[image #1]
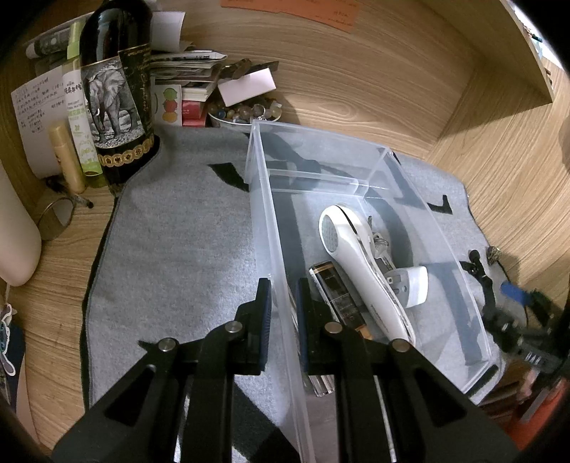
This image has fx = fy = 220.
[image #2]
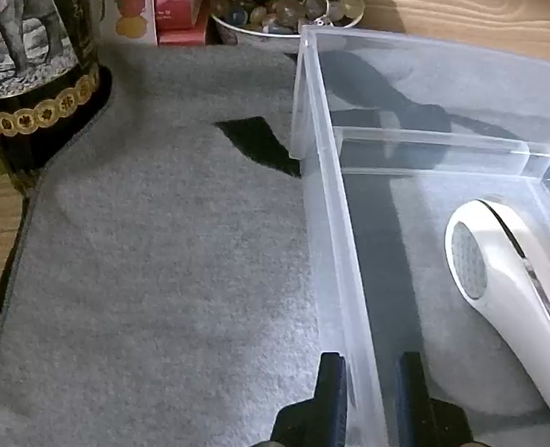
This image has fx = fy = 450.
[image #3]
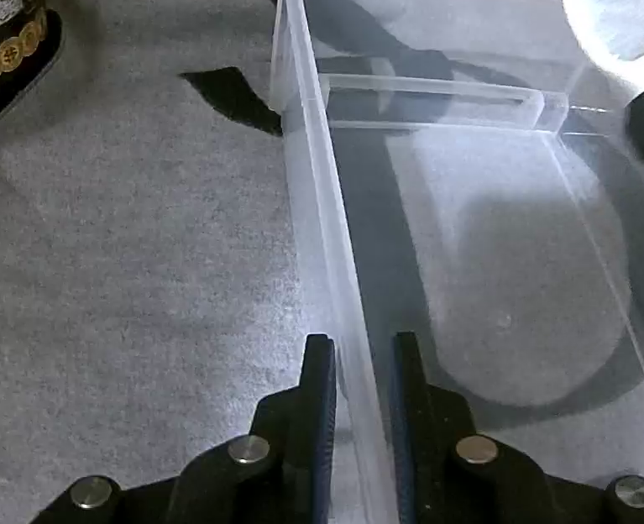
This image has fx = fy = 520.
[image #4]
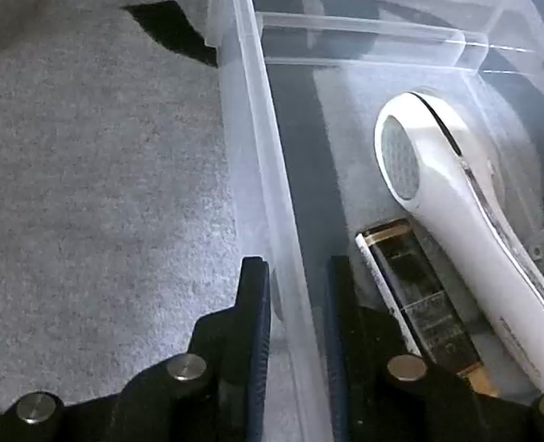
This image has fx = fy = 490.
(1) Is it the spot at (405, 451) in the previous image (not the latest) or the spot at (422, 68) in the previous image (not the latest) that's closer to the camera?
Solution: Of the spot at (405, 451) in the previous image (not the latest) and the spot at (422, 68) in the previous image (not the latest), the shallower in depth is the spot at (405, 451) in the previous image (not the latest).
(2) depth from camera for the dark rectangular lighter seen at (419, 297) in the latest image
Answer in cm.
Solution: The depth of the dark rectangular lighter seen at (419, 297) in the latest image is 17.1cm.
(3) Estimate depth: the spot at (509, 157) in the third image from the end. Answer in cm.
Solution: The camera's distance to the spot at (509, 157) in the third image from the end comes out to 23.8cm.
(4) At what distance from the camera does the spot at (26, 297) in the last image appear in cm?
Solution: The scene depth at the spot at (26, 297) in the last image is 15.8cm.
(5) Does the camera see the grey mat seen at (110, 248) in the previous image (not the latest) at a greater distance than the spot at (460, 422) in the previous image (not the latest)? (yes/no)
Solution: Yes.
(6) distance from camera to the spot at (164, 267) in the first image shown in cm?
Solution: The depth of the spot at (164, 267) in the first image shown is 16.0cm.
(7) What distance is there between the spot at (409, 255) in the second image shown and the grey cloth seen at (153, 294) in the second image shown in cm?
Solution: Measured point to point, the spot at (409, 255) in the second image shown and the grey cloth seen at (153, 294) in the second image shown are 11.7cm apart.
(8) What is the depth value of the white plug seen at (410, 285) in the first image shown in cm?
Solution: Looking through the camera, the white plug seen at (410, 285) in the first image shown is about 16.2cm away.
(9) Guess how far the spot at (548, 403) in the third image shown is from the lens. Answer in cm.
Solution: The spot at (548, 403) in the third image shown lies at roughly 17.5cm from the camera.
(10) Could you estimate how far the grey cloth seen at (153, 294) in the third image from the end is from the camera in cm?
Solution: The camera is separated from the grey cloth seen at (153, 294) in the third image from the end by 18.9cm.
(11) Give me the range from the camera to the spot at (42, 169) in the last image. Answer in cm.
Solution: The z-distance from the camera to the spot at (42, 169) in the last image is 18.3cm.
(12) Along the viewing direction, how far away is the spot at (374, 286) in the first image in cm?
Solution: The range from the camera to the spot at (374, 286) in the first image is 15.8cm.
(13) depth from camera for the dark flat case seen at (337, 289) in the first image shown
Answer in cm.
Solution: The image puts the dark flat case seen at (337, 289) in the first image shown at a depth of 17.2cm.
